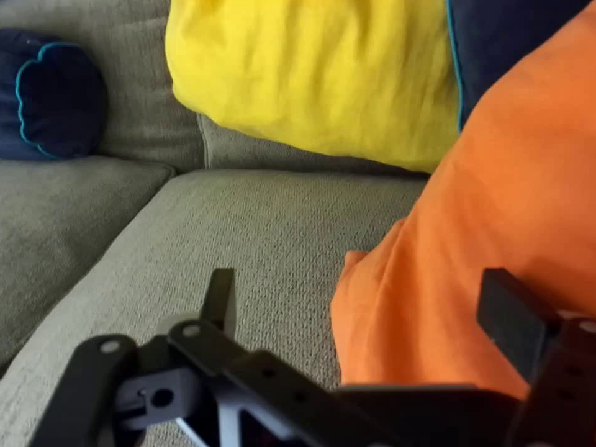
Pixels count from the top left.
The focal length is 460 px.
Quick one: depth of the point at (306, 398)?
about 8.4 cm

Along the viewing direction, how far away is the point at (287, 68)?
about 39.9 cm

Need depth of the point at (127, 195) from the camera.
about 58.6 cm

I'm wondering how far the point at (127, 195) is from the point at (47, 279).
about 14.9 cm

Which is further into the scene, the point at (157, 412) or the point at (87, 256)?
the point at (87, 256)

